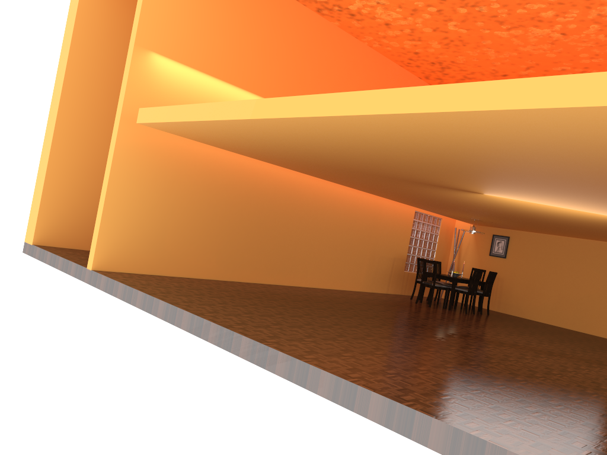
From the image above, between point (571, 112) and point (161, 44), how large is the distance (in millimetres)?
5020

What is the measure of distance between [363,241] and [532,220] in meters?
2.82

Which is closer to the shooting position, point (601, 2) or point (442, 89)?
point (442, 89)

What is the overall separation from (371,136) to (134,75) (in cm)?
335

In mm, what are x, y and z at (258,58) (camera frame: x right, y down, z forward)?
(-633, -2355, 7340)

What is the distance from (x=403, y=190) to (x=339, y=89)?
2225 millimetres

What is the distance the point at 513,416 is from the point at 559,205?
3581 mm

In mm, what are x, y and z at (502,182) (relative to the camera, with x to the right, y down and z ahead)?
(1973, -444, 5216)

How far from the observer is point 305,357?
12.2 feet

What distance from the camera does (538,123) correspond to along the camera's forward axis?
9.74 ft

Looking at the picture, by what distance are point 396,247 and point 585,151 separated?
689cm

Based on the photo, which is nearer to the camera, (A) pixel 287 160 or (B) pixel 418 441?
(B) pixel 418 441

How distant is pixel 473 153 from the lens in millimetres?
4076

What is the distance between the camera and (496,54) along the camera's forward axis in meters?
8.29

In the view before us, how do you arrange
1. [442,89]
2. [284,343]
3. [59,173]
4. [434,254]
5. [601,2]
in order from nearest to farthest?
[442,89] → [284,343] → [601,2] → [59,173] → [434,254]

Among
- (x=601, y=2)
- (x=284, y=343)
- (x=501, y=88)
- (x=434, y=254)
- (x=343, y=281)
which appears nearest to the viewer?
(x=501, y=88)

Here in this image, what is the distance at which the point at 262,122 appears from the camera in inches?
174

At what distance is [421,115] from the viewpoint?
3.25m

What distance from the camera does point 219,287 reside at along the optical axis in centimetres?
664

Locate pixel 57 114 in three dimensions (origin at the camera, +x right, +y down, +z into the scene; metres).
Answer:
(-3.50, -1.61, 7.49)

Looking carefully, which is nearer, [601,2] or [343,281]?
[601,2]

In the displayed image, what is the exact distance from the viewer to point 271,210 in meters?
7.85

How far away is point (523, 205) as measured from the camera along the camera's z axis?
6634 millimetres
